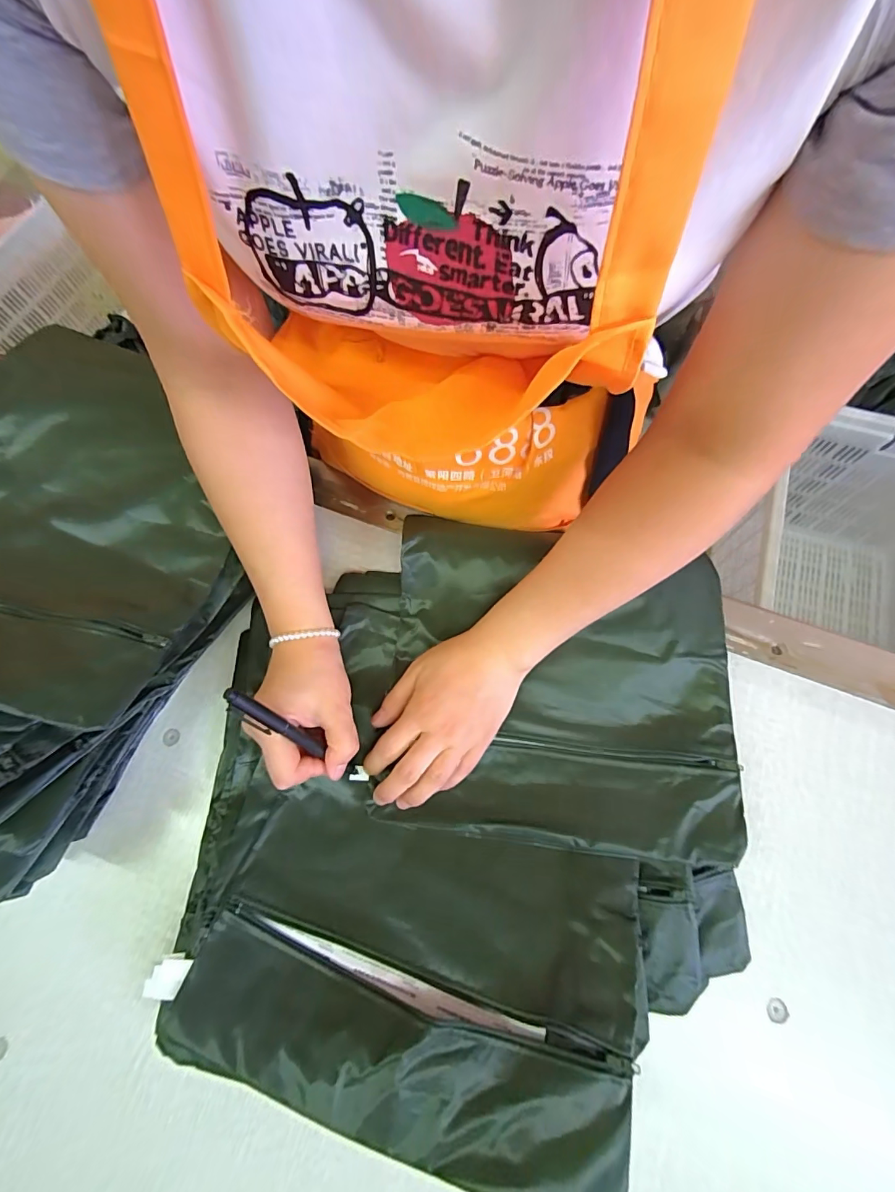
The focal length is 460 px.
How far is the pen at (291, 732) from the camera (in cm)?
30.9
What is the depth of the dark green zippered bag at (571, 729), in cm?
35.5
